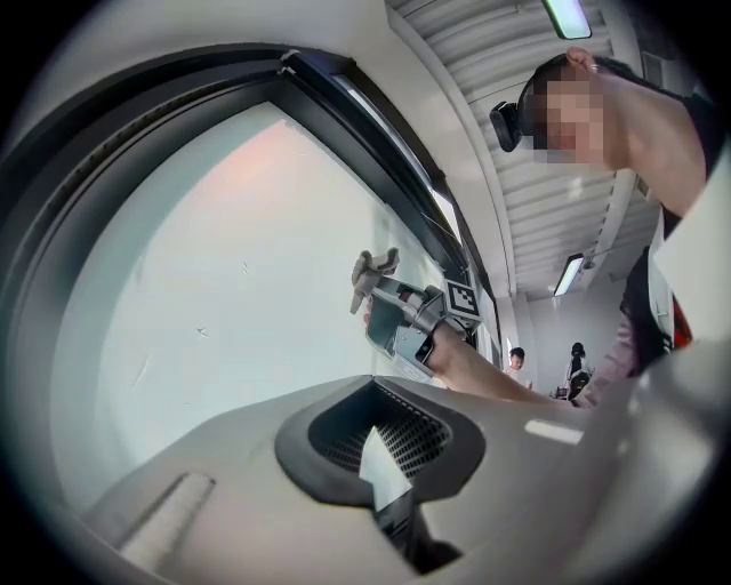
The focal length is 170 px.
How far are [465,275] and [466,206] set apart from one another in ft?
3.451

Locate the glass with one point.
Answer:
[216, 297]

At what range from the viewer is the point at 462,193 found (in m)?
1.204

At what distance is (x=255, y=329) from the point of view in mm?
174

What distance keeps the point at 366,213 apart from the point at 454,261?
1.395 ft

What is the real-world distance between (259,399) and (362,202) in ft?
1.367

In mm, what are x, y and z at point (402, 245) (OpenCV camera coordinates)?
(107, -139, 485)

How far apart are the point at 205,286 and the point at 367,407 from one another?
19.1cm

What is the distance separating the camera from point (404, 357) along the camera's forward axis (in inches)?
8.07

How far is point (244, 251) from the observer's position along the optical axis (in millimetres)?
180

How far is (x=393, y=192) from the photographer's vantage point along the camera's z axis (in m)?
0.419

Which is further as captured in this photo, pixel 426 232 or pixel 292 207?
pixel 426 232

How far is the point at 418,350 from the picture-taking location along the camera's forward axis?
0.211 metres

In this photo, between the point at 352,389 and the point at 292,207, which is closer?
the point at 352,389

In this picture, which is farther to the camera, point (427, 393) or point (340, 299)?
point (340, 299)

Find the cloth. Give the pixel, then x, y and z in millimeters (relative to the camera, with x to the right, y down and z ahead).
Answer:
[368, 273], at (4, -28, 249)

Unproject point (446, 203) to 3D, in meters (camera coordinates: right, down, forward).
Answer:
(0.486, -0.538, 0.923)

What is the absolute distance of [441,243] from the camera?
55.6 cm

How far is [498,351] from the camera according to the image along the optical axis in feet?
6.291
